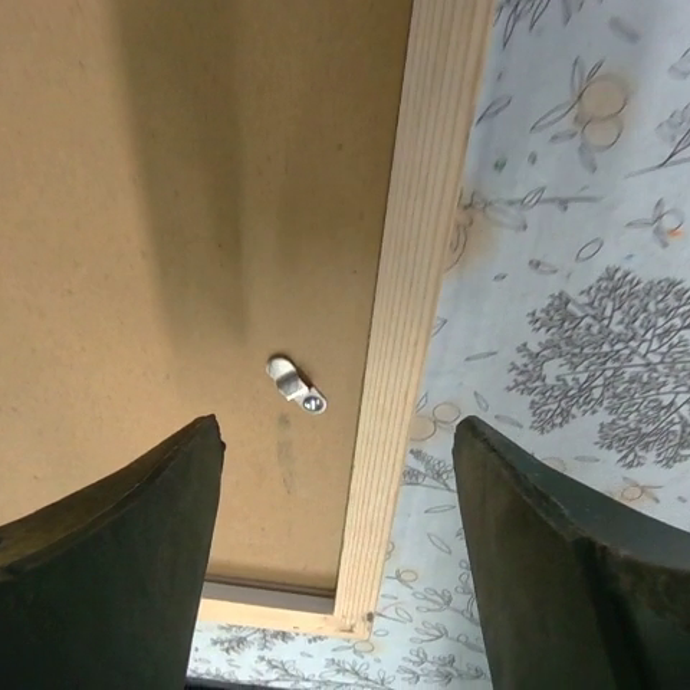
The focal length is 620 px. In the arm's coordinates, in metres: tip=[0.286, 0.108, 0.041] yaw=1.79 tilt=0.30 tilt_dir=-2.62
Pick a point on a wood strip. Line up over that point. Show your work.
Wood strip: at (390, 396)
Going straight down, the gripper lands at: (346, 356)
Gap right in the picture ≈ 0.012 m
Gap up in the picture ≈ -0.010 m
Picture right, in the arm's axes = (cos(yaw), sin(yaw)) = (cos(1.79), sin(1.79)) = (-0.217, 0.976)
Picture up, in the arm's axes = (-sin(yaw), cos(yaw)) = (-0.976, -0.217)
Move = gap right * picture right + gap up * picture up = 0.012 * (-0.217, 0.976) + (-0.010) * (-0.976, -0.217) = (0.007, 0.014) m
Goal = tip + move = (0.286, 0.108) + (0.007, 0.014) = (0.293, 0.122) m
Length of the move = sqrt(0.007^2 + 0.014^2) = 0.016 m
Lined up to begin with (within 0.02 m)? 0.016 < 0.02, so yes
